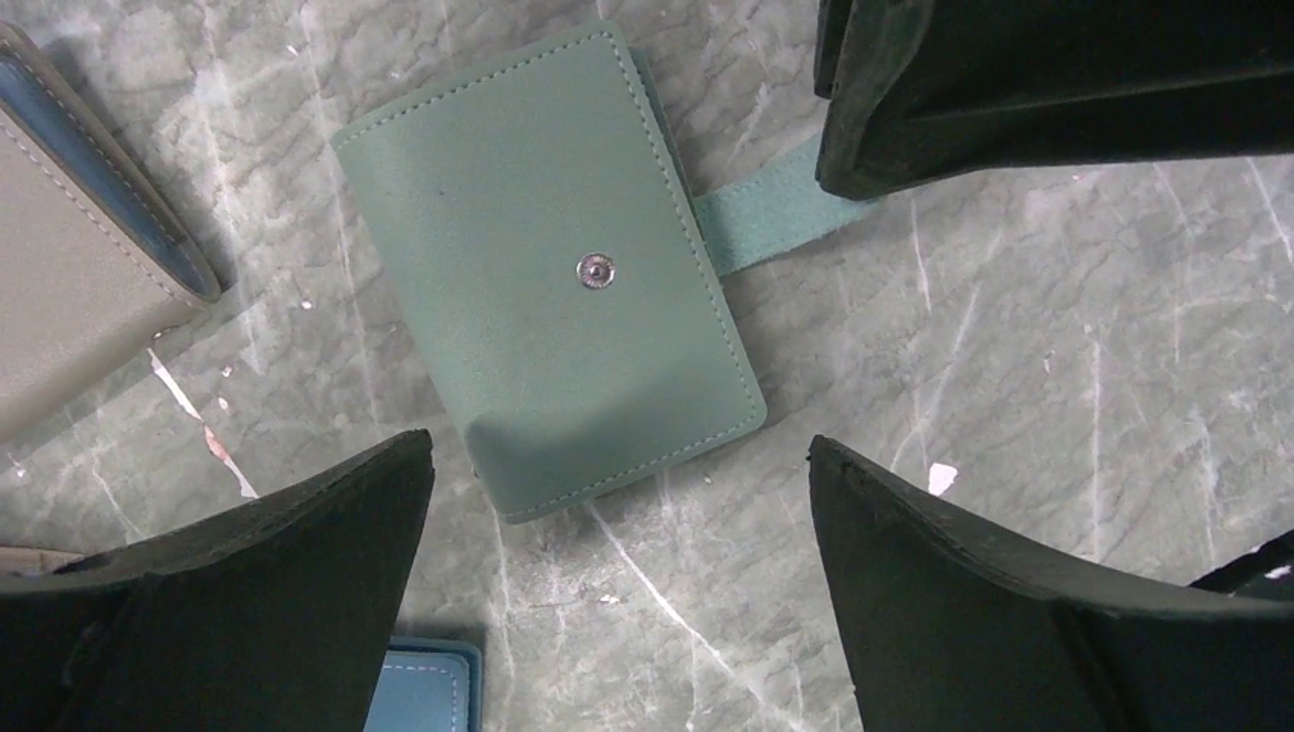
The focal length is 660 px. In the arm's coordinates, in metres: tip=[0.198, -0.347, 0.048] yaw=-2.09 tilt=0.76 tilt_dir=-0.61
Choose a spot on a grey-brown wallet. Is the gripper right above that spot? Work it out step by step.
Grey-brown wallet: pixel (106, 273)
Where the gripper would land: (615, 433)
Gap right in the image ≈ -0.120 m
Gap up in the image ≈ 0.037 m
Image right, in the arm's axes = (cos(yaw), sin(yaw)) = (cos(-2.09), sin(-2.09)) = (-0.496, -0.868)
Image up, in the arm's axes = (-sin(yaw), cos(yaw)) = (0.868, -0.496)
Move = gap right × image right + gap up × image up = -0.120 × (-0.496, -0.868) + 0.037 × (0.868, -0.496) = (0.092, 0.086) m
Goal = tip + move = (0.198, -0.347) + (0.092, 0.086) = (0.290, -0.261) m
Distance to move = √(0.092² + 0.086²) = 0.126 m
Lined up (within 0.02 m)? 0.126 ≥ 0.02, so no
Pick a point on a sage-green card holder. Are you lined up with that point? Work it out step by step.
Sage-green card holder: pixel (515, 179)
Where the gripper would land: (615, 433)
Gap right in the image ≈ -0.024 m
Gap up in the image ≈ 0.061 m
Image right, in the arm's axes = (cos(yaw), sin(yaw)) = (cos(-2.09), sin(-2.09)) = (-0.496, -0.868)
Image up, in the arm's axes = (-sin(yaw), cos(yaw)) = (0.868, -0.496)
Move = gap right × image right + gap up × image up = -0.024 × (-0.496, -0.868) + 0.061 × (0.868, -0.496) = (0.065, -0.009) m
Goal = tip + move = (0.198, -0.347) + (0.065, -0.009) = (0.263, -0.356) m
Distance to move = √(0.065² + (-0.009)²) = 0.066 m
Lined up (within 0.02 m)? 0.066 ≥ 0.02, so no
